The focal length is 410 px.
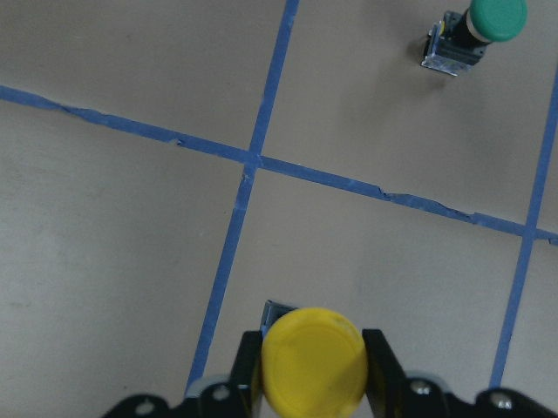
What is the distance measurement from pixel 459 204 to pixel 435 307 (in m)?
0.087

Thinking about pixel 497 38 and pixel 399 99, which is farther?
pixel 399 99

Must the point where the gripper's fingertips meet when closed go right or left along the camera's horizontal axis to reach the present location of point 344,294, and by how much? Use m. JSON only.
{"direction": "right", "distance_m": 0.039}

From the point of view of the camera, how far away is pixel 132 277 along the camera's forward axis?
1.016 feet

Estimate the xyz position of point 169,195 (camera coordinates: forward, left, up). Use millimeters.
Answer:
(312, 86, 10)

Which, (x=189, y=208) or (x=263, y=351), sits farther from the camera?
(x=189, y=208)

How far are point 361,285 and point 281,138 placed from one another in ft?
0.439

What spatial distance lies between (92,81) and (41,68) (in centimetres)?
3.9

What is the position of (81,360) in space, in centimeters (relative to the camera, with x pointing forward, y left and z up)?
(30.6, 15.1, -11.4)

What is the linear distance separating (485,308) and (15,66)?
415 millimetres

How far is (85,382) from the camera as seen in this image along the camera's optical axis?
1.004 ft

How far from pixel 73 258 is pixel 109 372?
91 millimetres

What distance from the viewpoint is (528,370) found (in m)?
0.338

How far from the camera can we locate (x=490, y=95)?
336 mm

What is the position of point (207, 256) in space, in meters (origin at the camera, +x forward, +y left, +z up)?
(0.315, 0.057, -0.037)

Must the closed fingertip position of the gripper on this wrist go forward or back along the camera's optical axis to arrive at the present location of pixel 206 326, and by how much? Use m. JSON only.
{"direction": "forward", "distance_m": 0.154}

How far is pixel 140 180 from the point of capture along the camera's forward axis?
310 mm

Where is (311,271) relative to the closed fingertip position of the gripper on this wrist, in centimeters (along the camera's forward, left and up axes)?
(16.2, -1.3, 0.8)

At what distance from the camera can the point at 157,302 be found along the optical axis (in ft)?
1.021

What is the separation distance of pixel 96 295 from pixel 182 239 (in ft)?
0.252

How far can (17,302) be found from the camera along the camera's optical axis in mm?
302

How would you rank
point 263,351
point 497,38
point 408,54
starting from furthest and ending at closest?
point 408,54 > point 497,38 > point 263,351

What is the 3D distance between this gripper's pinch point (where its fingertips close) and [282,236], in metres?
0.164

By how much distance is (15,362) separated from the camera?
0.301 metres

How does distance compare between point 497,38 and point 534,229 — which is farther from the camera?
point 534,229

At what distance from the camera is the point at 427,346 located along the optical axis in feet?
1.083

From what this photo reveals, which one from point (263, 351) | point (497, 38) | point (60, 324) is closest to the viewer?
point (263, 351)
